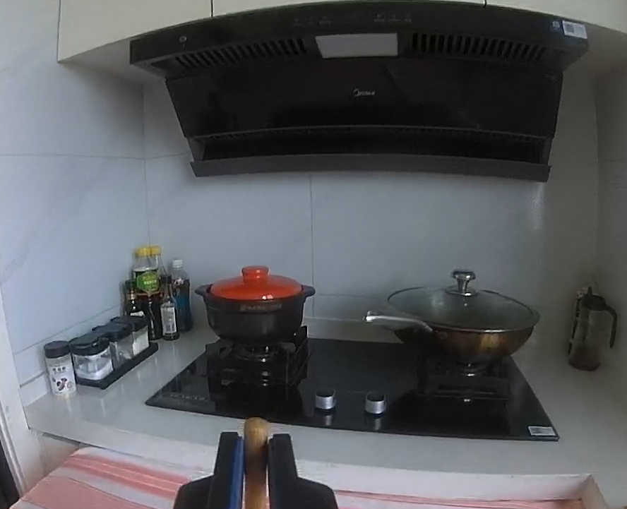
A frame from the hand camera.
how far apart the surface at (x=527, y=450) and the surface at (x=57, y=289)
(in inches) 38.3in
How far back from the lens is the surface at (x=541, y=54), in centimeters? 70.9cm
